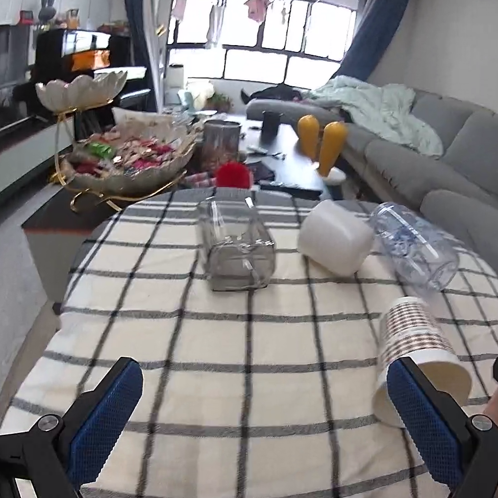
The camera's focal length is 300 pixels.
If one arm comes in from the left edge of the photo and another from the right, which arm is nearer to the white cup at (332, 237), right or left? right
Say someone nudges the white cup straight away from the middle of the picture. Would it slide left or right? right
